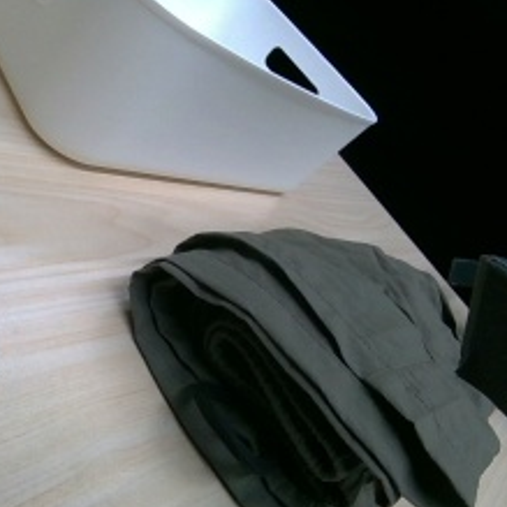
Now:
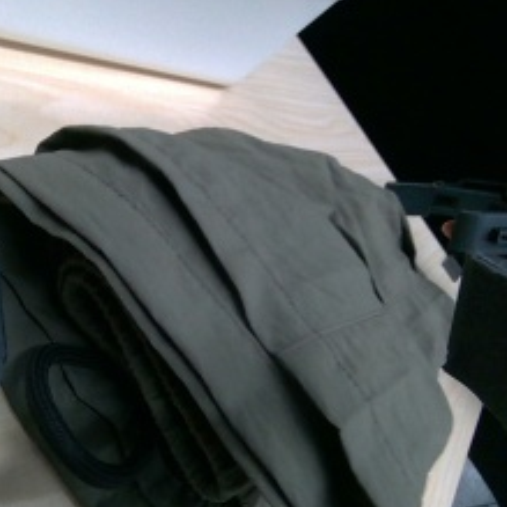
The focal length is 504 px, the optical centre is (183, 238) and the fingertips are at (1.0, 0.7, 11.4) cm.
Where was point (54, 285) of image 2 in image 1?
[200, 341]
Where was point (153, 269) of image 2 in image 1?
[280, 324]
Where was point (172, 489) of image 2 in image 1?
[290, 491]
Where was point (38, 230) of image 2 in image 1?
[199, 302]
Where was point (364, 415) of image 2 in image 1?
[429, 419]
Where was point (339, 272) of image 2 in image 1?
[398, 328]
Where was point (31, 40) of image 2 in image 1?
[150, 171]
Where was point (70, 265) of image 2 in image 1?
[218, 325]
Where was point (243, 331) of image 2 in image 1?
[340, 364]
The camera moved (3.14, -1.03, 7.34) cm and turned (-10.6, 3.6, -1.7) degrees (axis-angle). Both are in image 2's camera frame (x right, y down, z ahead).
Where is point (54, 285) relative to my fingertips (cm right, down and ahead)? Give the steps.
Same point in image 1: (200, 341)
Lens distortion: small
Without the rotation = (200, 341) rotated by (10.6, -3.6, 1.7) degrees = (167, 246)
Disparity in x = 167 − 54 = 113 px
Pixels from centre = 167 − 183 = -16 px
Depth = (focal length × move right − pixels from centre × move ahead) / disparity = (504 × 3.14 − (-16) × 7.34) / 113 = (1582.56 − (-117.44)) / 113 = 1700 / 113 = 15.0 cm
Right of the camera = (x − centre x) × depth / focal length = (54 − 183) × 15.0 / 504 = -3.8 cm
Down from the camera = (y − centre y) × depth / focal length = (285 − 238) × 15.0 / 504 = 1.4 cm
Offset = (right, down, depth) − fingertips = (-3.8, 1.4, 15.0) − (1.0, 0.7, 11.4) = (-4.8, 0.7, 3.6) cm
Between the fingers? no
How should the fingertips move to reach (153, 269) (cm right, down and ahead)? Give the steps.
Same point in image 1: (280, 324)
Lens distortion: small
Without the rotation = (280, 324) rotated by (10.6, -3.6, 1.7) degrees = (245, 232)
Disparity in x = 245 − 153 = 92 px
Pixels from centre = 245 − 183 = 62 px
Depth = (focal length × move right − pixels from centre × move ahead) / disparity = (504 × 3.14 − 62 × 7.34) / 92 = (1582.56 − 455.08) / 92 = 1127.48 / 92 = 12.3 cm
Right of the camera = (x − centre x) × depth / focal length = (153 − 183) × 12.3 / 504 = -0.7 cm
Down from the camera = (y − centre y) × depth / focal length = (269 − 238) × 12.3 / 504 = 0.8 cm
Offset = (right, down, depth) − fingertips = (-0.7, 0.8, 12.3) − (1.0, 0.7, 11.4) = (-1.7, 0.1, 0.9) cm
Between the fingers? maybe
